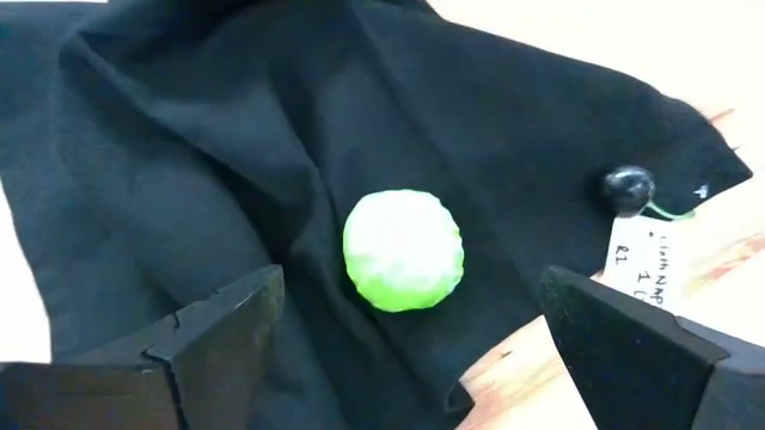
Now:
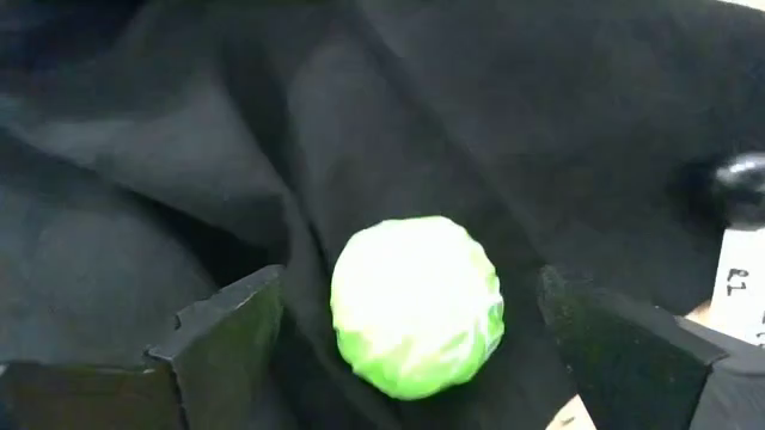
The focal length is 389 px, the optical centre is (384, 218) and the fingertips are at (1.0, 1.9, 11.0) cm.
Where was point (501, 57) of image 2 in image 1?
[467, 88]
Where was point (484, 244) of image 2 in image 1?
[451, 210]
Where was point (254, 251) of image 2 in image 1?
[286, 209]
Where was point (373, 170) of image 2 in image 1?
[377, 156]
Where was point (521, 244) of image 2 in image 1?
[479, 218]
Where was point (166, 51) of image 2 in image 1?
[236, 59]
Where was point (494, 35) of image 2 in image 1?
[463, 72]
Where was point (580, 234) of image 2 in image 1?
[518, 216]
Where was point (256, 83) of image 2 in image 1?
[294, 87]
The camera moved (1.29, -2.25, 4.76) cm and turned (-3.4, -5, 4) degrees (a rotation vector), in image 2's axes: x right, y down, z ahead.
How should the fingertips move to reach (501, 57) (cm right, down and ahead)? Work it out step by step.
Match in image 1: (467, 88)
Lens distortion: small
Corrected for the turn = (467, 88) rotated by (3.4, 5, -4) degrees = (495, 52)
Shift in x = 495 - 501 = -6 px, too small to triangulate
Depth by eye ≈ 12.4 cm
Right of the camera = (x - centre x) * depth / focal length = (501 - 384) * 12.4 / 389 = 3.7 cm
Down from the camera = (y - centre y) * depth / focal length = (57 - 218) * 12.4 / 389 = -5.1 cm
Offset = (right, down, depth) - fingertips = (3.7, -5.1, 12.4) - (1.0, 1.9, 11.0) = (2.7, -7.0, 1.4) cm
Between the fingers? no
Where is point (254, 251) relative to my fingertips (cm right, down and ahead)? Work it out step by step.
Match in image 1: (286, 209)
Lens distortion: small
Corrected for the turn = (286, 209) rotated by (3.4, 5, -4) degrees = (320, 192)
Shift in x = 320 - 254 = 66 px
Pixels from centre = 320 - 384 = -64 px
Depth = (focal length * move right - pixels from centre * move ahead) / shift = (389 * 1.29 - (-64) * 4.76) / 66 = (501.81 - (-304.64)) / 66 = 806.45 / 66 = 12.2 cm
Right of the camera = (x - centre x) * depth / focal length = (254 - 384) * 12.2 / 389 = -4.1 cm
Down from the camera = (y - centre y) * depth / focal length = (251 - 218) * 12.2 / 389 = 1.0 cm
Offset = (right, down, depth) - fingertips = (-4.1, 1.0, 12.2) - (1.0, 1.9, 11.0) = (-5.1, -0.9, 1.2) cm
Between the fingers? no
